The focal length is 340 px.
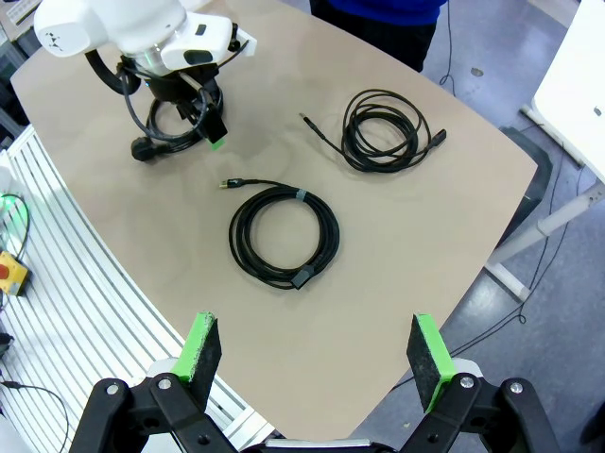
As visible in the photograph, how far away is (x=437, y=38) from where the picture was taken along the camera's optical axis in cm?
179.1

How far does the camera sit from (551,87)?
579 millimetres

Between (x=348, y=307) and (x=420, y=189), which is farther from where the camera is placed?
(x=420, y=189)

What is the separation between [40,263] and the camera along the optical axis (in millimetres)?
626

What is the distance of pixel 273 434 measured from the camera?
0.540m

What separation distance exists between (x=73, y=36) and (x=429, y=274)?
529mm

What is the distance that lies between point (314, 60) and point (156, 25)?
14.07 inches

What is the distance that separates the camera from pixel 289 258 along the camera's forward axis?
46.6 cm

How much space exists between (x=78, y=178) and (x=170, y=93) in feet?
0.927

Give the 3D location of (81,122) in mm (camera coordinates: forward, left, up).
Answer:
(562, 451, 231)

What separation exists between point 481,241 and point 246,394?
39.9 cm

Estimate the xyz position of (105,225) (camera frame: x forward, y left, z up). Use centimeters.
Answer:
(48.9, 32.2, 1.7)

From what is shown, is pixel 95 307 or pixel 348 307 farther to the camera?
pixel 95 307

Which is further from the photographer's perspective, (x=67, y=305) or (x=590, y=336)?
(x=590, y=336)

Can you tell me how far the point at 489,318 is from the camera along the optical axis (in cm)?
126.1

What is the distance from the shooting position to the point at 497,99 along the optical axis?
1626 mm

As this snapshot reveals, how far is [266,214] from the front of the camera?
0.486 meters

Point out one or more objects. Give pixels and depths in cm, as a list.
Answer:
- coils [285, 231]: 47.7 cm
